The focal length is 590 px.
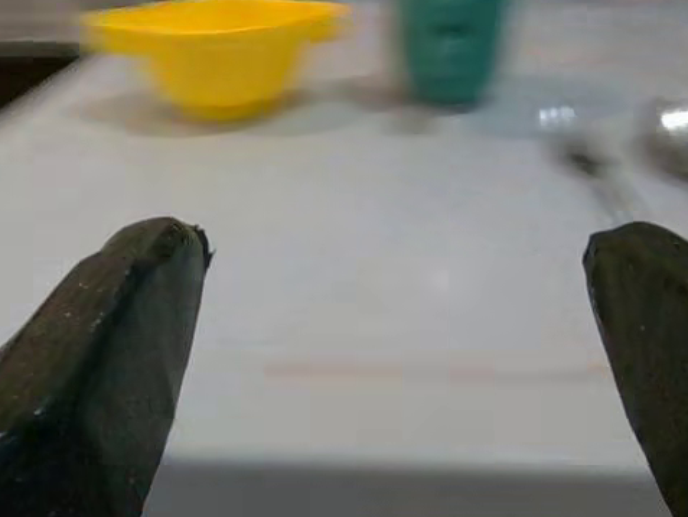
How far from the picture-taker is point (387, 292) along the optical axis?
0.635 feet

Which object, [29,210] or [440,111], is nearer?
[29,210]

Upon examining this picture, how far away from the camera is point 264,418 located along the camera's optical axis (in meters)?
0.149

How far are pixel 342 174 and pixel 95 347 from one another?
21.4 centimetres

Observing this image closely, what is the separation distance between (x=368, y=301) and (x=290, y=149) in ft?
0.428

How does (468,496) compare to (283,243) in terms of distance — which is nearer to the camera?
(468,496)

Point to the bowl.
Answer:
(217,55)

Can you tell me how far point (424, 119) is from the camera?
12.71 inches

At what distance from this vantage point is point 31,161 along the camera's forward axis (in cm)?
28.7

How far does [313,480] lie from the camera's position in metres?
0.158

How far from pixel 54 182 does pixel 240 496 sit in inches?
6.97

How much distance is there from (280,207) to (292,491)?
0.119 m

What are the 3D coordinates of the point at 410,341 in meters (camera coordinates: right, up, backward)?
(0.019, -0.024, -0.173)

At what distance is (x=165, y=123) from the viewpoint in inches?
12.84

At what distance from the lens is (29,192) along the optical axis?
25.7cm

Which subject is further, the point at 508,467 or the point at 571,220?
the point at 571,220

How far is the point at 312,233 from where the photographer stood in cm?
22.4

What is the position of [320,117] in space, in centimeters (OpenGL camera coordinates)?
(-1.3, 8.0, -32.9)
